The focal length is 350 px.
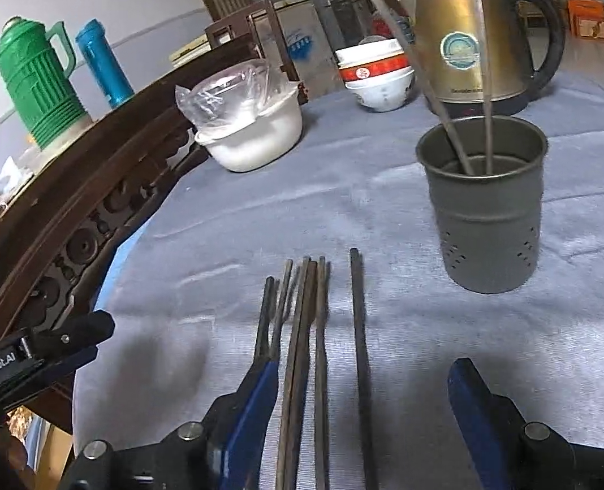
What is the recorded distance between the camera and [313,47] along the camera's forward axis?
83.98 inches

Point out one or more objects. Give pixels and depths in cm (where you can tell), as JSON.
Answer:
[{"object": "green flask", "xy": [38, 82]}, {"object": "perforated holder", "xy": [484, 206], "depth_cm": 17.3}, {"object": "loose chopsticks", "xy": [321, 382], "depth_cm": 22.4}, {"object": "brass kettle", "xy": [467, 42], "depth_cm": 34.1}, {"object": "carved wooden rail", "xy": [89, 212], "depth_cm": 51.8}, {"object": "white pot", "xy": [253, 133], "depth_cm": 49.1}]

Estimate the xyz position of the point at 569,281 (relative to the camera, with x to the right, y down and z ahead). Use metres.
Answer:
(0.188, 0.023, 0.193)

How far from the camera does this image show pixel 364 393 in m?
0.207

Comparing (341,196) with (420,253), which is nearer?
(420,253)

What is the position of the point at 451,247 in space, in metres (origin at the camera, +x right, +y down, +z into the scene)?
(0.099, 0.001, 0.217)

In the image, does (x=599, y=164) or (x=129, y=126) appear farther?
(x=129, y=126)

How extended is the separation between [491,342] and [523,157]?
12.6 centimetres

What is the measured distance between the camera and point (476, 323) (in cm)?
20.7

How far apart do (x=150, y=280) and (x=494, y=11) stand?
1.842ft

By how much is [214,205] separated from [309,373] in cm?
34.1

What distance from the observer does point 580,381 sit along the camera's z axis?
0.144 metres

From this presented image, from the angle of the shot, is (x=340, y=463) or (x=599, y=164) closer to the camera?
(x=340, y=463)

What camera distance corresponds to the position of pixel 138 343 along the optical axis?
0.348 metres

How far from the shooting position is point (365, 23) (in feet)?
10.436

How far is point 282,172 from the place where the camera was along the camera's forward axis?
1.631 ft

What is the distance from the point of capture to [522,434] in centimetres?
6.2

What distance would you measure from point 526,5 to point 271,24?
11.448 feet
